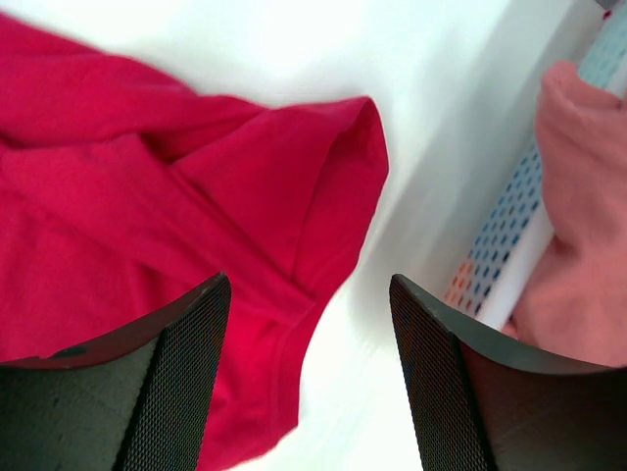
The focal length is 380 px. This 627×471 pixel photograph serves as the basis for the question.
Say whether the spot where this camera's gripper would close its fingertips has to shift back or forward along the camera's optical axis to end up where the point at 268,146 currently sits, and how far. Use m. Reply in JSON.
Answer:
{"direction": "forward", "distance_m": 0.072}

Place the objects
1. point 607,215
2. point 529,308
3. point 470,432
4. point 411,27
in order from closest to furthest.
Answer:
point 470,432
point 607,215
point 529,308
point 411,27

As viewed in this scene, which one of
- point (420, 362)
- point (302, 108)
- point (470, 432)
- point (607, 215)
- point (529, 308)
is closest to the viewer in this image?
point (470, 432)

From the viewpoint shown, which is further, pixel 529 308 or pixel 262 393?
pixel 262 393

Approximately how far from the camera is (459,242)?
27.8 centimetres

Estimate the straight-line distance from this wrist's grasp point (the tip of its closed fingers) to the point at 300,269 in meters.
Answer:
0.109

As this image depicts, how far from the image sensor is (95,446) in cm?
6.4

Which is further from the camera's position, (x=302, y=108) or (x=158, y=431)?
(x=302, y=108)

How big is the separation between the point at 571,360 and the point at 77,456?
8.8 centimetres

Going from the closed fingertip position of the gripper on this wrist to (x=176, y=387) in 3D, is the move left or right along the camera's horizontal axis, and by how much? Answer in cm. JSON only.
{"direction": "left", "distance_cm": 3.1}

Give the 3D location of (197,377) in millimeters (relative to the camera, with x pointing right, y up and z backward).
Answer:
(-33, -40, -108)

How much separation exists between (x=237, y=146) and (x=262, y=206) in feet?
0.133

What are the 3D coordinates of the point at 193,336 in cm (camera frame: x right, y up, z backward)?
(-3.3, -2.8, -10.5)

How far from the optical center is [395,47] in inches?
10.11

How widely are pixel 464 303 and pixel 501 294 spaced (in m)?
0.048

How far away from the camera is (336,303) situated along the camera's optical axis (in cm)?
26.9

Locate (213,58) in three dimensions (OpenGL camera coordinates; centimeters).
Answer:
(-6.4, 11.0, -23.8)

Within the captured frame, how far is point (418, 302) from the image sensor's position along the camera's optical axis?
112mm

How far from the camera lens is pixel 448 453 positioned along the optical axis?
0.087 m

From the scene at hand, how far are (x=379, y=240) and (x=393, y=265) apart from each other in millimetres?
21

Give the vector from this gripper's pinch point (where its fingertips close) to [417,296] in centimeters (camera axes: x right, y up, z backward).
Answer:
(3.4, -0.1, 3.2)

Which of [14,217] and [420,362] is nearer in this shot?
[420,362]

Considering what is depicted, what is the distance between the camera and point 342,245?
0.257 meters

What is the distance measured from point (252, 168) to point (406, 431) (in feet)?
0.733

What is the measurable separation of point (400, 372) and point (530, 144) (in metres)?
0.187

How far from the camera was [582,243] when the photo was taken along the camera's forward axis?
0.491 feet

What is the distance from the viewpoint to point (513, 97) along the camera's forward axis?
0.902 feet
